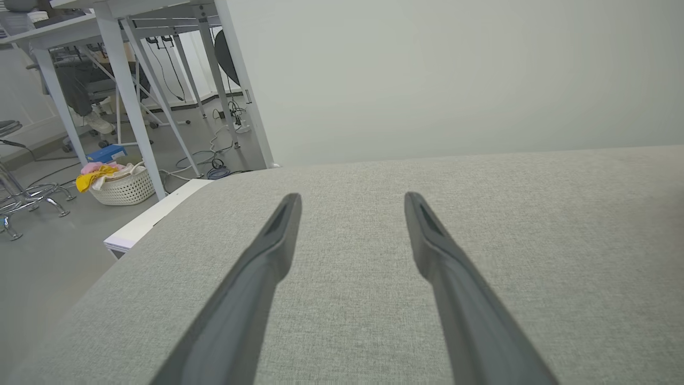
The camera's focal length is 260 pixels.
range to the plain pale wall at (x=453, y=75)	56.6cm
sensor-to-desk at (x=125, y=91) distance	86.0cm
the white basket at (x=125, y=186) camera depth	111.8cm
